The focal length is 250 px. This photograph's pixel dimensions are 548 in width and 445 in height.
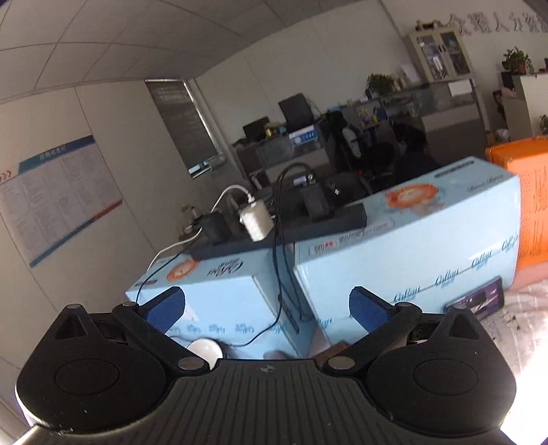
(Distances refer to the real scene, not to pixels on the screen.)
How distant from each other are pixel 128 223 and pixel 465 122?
129.89 inches

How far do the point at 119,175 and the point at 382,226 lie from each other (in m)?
2.520

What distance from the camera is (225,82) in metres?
3.565

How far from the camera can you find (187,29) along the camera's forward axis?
6.644 feet

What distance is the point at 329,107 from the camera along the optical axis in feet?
11.088

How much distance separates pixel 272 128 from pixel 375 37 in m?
2.150

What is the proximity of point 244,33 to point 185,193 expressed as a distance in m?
2.343

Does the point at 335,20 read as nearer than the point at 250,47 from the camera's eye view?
Yes

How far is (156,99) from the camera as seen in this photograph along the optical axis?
2.901 metres

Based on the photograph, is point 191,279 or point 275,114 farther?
point 275,114

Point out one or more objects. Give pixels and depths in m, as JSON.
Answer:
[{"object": "phone", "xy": [476, 300], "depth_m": 0.345}]

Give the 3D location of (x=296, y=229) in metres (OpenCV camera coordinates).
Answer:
(0.052, 0.002, 0.421)

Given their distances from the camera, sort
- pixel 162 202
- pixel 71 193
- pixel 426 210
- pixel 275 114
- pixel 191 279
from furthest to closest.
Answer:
pixel 275 114
pixel 162 202
pixel 71 193
pixel 191 279
pixel 426 210

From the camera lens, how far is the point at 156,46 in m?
2.066

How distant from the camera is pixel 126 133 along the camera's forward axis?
2.381 metres

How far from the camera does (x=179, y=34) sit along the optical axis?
6.698 feet

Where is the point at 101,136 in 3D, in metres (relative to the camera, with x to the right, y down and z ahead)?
(-1.644, -0.922, 2.067)

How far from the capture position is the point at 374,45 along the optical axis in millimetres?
2748
